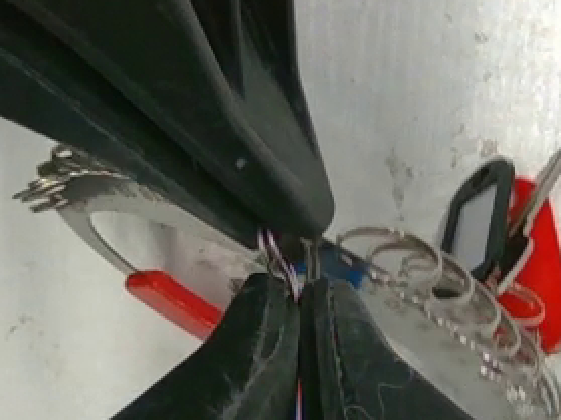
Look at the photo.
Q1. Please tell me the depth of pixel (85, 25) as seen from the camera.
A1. Depth: 0.11 m.

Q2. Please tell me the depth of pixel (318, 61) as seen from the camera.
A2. Depth: 0.25 m.

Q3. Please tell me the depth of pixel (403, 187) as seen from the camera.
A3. Depth: 0.25 m.

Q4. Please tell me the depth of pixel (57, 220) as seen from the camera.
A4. Depth: 0.27 m.

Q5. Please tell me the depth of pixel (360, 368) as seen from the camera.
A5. Depth: 0.10 m.

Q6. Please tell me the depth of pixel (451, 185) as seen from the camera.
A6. Depth: 0.24 m.

